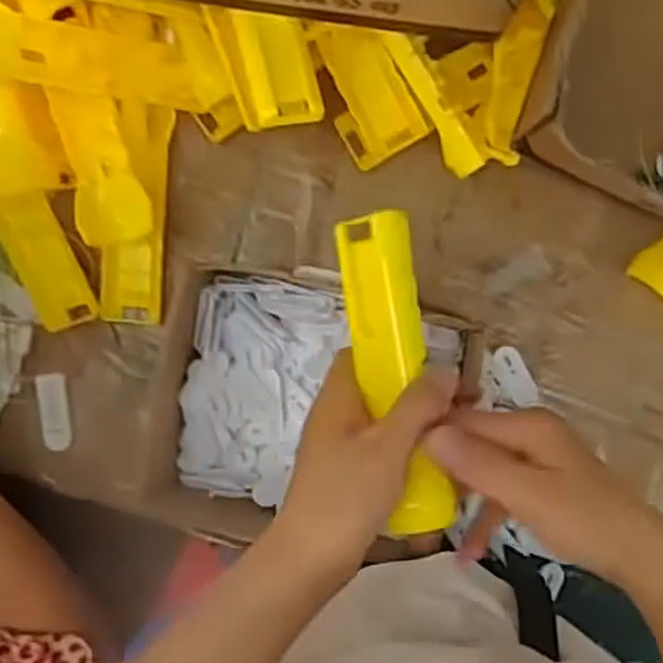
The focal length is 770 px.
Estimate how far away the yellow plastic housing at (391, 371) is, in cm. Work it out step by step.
Edges: (367, 215), (424, 535)
Real span: about 16.6 cm
Apparent span = sqrt((424 - 367)^2 + (535 - 215)^2) = 325 px
Distance from the camera = focal length * real span / apparent span = 770 * 16.6 / 325 = 39.3 cm
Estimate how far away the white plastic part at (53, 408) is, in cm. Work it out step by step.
Edges: (49, 373), (59, 452)
Real span: about 6.1 cm
Apparent span = sqrt((59 - 49)^2 + (452 - 373)^2) = 80 px
Distance from the camera = focal length * real span / apparent span = 770 * 6.1 / 80 = 58.7 cm
